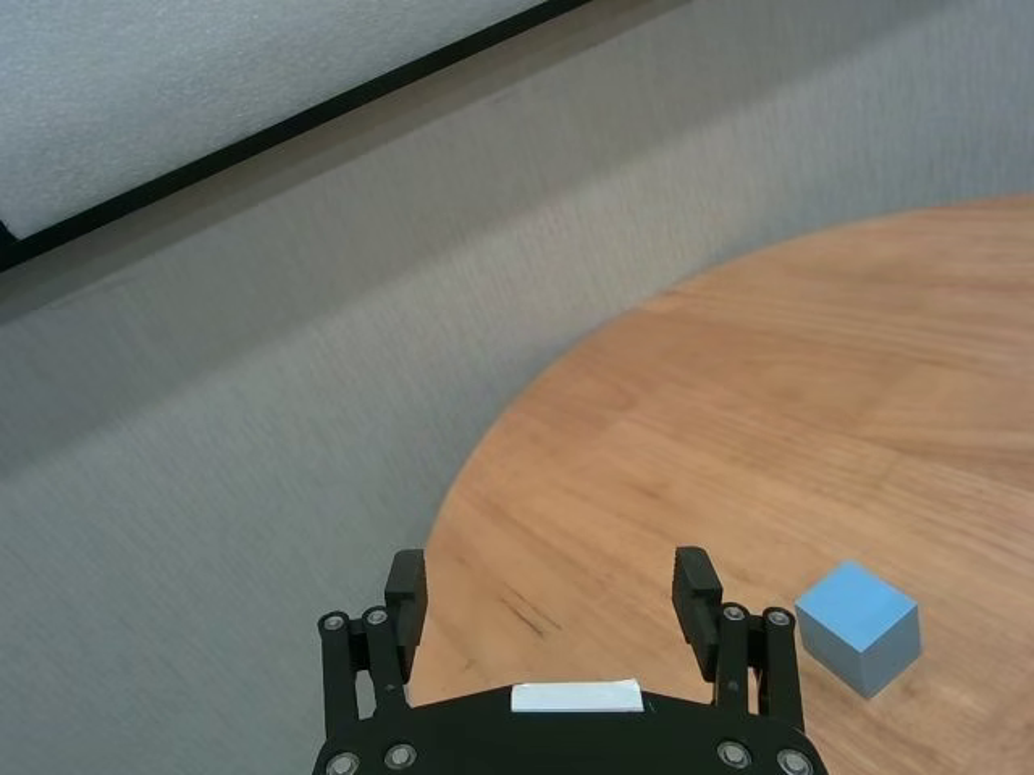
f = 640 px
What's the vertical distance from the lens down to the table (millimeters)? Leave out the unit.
255

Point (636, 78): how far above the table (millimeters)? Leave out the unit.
175

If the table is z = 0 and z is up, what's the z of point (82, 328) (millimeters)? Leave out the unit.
189

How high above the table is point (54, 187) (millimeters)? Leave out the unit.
269

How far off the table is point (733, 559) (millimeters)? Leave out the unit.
0

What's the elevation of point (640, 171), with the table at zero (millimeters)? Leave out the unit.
107

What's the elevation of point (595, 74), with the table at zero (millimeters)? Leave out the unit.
190

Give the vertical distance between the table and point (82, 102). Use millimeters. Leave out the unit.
301

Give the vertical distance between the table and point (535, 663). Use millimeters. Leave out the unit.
0

